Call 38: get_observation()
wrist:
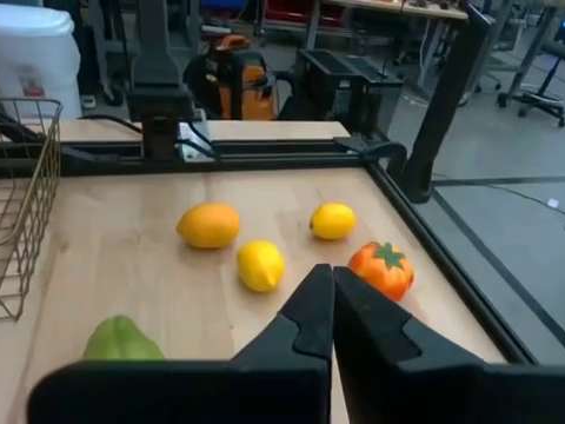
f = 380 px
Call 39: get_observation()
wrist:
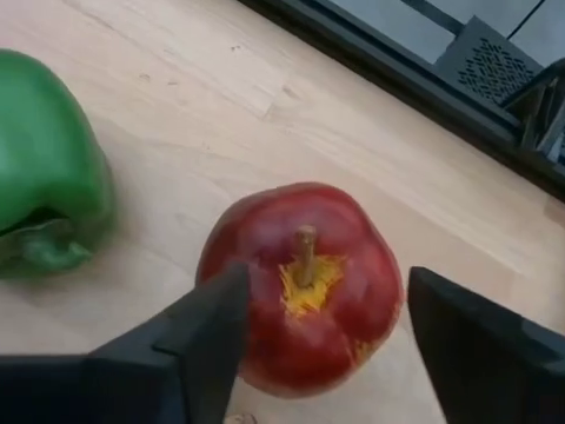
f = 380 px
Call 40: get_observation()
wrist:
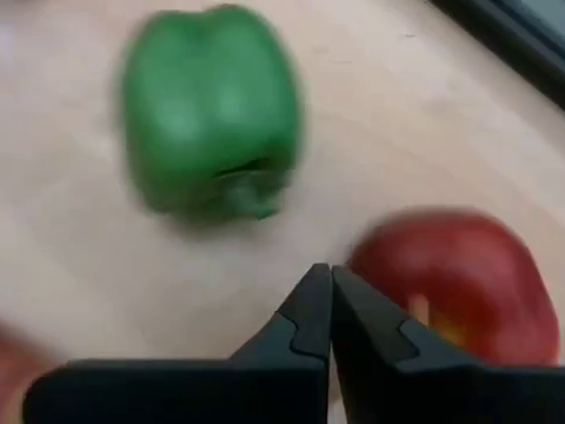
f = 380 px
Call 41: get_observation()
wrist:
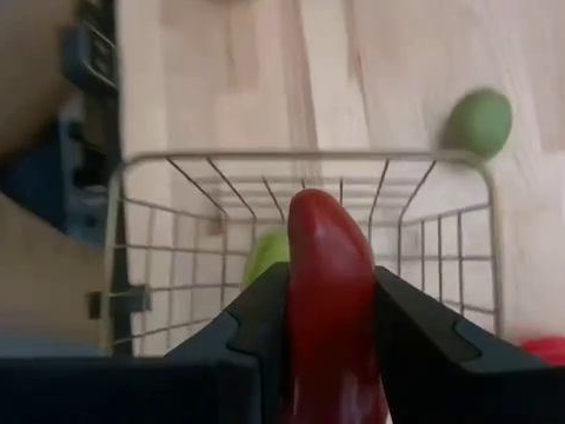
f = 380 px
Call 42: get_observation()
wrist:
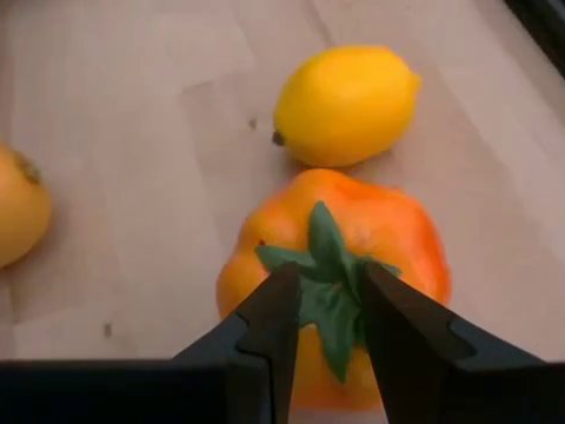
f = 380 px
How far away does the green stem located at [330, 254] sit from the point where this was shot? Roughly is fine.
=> 11 centimetres
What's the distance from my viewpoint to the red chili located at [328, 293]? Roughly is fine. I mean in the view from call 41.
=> 9 centimetres
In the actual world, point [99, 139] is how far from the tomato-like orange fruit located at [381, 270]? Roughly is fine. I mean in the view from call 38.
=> 54 centimetres
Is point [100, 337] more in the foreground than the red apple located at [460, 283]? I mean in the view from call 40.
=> no
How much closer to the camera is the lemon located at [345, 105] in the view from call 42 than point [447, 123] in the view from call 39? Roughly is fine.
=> 9 centimetres
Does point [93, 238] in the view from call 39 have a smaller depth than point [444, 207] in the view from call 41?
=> yes
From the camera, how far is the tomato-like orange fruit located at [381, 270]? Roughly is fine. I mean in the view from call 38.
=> 43 centimetres
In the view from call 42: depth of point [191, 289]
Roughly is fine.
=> 16 centimetres
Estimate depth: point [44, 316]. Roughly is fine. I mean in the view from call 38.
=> 40 centimetres
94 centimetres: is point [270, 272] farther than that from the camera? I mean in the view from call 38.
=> no
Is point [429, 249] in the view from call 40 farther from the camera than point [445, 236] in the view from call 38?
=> no
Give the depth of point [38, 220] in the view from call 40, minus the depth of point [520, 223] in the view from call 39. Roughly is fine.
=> -5 centimetres
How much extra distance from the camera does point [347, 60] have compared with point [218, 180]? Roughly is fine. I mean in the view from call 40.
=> 8 centimetres
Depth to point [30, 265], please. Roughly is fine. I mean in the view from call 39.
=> 15 centimetres
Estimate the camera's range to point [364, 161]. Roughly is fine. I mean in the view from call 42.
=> 17 centimetres
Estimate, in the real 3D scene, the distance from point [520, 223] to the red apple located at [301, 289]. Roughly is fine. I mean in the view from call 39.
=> 18 centimetres
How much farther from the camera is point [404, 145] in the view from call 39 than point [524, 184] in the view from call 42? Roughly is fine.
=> 7 centimetres
